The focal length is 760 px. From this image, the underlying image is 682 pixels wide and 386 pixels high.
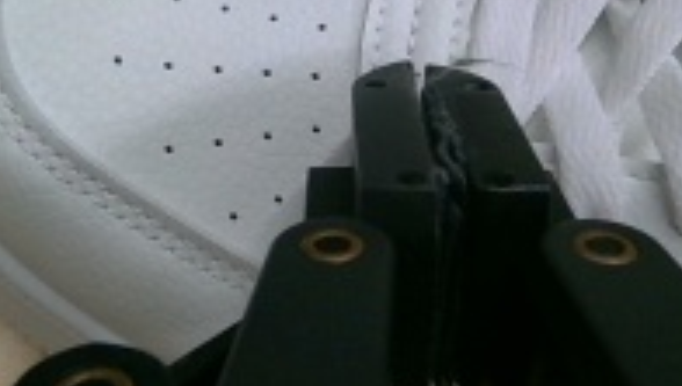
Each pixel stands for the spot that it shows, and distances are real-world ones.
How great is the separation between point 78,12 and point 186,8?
0.048ft

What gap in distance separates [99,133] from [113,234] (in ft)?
0.045

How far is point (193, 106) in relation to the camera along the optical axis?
0.341 feet

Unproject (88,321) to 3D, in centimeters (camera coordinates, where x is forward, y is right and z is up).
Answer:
(11.1, -3.6, -1.8)

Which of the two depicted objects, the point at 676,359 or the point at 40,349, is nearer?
the point at 676,359

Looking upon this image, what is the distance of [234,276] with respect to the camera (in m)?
0.104

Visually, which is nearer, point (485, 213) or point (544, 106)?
point (485, 213)

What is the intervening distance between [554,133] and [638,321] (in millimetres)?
43

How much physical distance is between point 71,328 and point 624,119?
83 mm

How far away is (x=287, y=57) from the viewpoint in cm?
10.5

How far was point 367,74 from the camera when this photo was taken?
10.0cm

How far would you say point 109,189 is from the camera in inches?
4.00

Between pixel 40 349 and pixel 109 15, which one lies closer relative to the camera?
pixel 109 15

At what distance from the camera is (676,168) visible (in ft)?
0.315

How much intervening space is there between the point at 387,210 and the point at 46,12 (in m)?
0.058

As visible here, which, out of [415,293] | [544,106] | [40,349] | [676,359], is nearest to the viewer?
[676,359]

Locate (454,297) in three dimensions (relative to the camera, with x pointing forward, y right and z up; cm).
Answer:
(8.2, 1.2, -1.1)

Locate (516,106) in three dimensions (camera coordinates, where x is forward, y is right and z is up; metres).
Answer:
(0.100, 0.023, 0.012)

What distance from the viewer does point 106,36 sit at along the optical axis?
4.04 inches

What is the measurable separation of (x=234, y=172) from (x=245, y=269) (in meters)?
0.013

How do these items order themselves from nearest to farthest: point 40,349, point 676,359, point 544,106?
point 676,359 < point 544,106 < point 40,349

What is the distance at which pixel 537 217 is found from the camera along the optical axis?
7.7cm

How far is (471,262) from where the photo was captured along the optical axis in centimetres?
7.9
